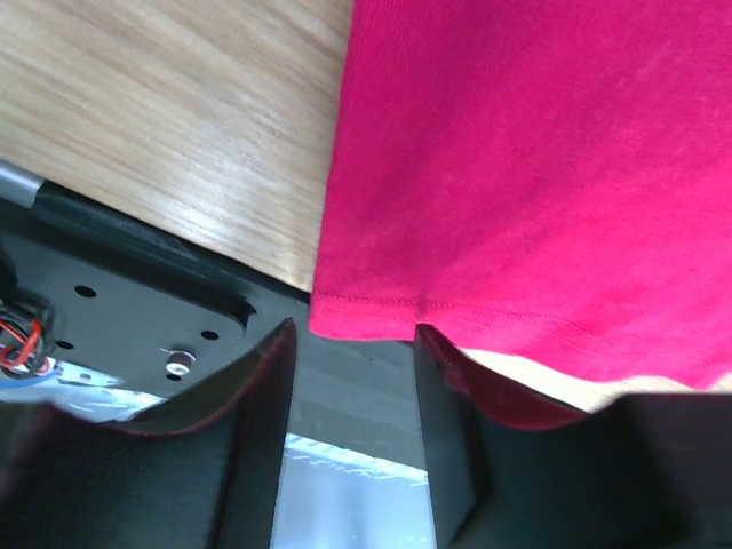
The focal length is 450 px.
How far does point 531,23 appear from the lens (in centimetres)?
8.5

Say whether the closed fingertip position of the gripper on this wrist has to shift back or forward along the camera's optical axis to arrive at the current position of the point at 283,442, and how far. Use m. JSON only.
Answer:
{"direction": "back", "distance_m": 0.022}

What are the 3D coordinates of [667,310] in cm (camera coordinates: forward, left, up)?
(15.1, -10.2, -1.1)

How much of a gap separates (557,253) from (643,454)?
0.104 m

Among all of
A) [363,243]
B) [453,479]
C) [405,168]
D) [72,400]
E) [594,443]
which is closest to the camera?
[594,443]

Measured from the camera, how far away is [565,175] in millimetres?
112

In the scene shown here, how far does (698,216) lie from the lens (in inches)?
4.74

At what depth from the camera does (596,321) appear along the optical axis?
15.8 cm

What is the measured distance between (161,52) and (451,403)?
0.094 metres

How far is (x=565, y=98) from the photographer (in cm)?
9.6

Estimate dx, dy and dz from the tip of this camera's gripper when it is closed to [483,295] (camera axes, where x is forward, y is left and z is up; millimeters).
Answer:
(0, -42, 12)

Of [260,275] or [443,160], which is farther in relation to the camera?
[260,275]

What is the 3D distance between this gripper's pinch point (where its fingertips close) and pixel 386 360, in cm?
4.0

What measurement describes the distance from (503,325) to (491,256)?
0.037 metres

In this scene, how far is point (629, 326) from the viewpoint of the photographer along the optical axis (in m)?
0.158

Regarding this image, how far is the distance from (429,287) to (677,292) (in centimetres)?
8.1

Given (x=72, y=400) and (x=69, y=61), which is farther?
(x=72, y=400)

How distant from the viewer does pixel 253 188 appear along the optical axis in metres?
0.119

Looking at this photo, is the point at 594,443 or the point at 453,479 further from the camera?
the point at 453,479

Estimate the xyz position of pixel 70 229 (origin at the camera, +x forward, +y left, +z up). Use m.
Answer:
(0.131, 0.087, 0.014)

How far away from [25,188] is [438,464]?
0.129m

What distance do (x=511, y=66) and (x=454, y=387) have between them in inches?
2.62

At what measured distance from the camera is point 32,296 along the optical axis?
0.487 ft

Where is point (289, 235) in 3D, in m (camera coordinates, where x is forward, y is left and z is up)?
(0.132, 0.023, 0.012)

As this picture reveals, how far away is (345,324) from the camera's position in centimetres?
16.1

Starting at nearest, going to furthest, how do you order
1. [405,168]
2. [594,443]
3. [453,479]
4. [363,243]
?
1. [594,443]
2. [453,479]
3. [405,168]
4. [363,243]

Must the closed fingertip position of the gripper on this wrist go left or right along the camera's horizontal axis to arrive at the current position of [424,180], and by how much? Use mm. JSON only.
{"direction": "right", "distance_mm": 18}
